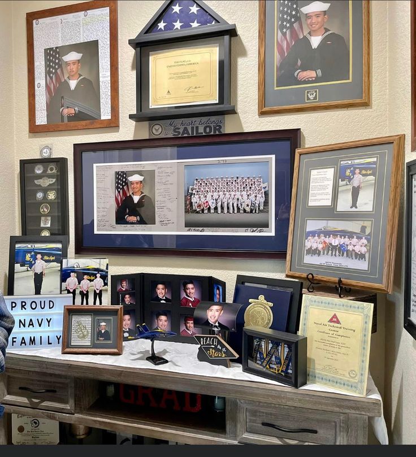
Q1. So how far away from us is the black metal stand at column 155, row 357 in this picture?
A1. Depth: 1.68 metres.

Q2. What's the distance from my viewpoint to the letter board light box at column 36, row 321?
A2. It's about 1.79 metres away.

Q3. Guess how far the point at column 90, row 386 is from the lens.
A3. Approximately 1.75 metres.

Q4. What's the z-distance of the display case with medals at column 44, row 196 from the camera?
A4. It's about 2.03 metres away.

